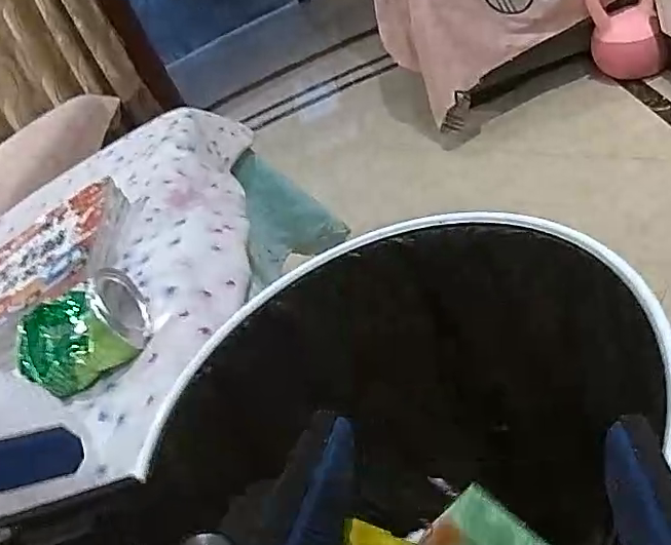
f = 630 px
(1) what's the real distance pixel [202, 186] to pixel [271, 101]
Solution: Approx. 175.6 cm
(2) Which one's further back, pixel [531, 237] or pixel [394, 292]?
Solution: Pixel [394, 292]
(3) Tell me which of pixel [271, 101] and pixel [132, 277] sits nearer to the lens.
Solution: Pixel [132, 277]
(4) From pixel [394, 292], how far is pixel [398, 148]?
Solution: Approx. 125.7 cm
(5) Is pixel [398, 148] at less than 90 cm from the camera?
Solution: Nope
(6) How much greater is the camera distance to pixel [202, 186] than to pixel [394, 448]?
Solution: Approx. 23.5 cm
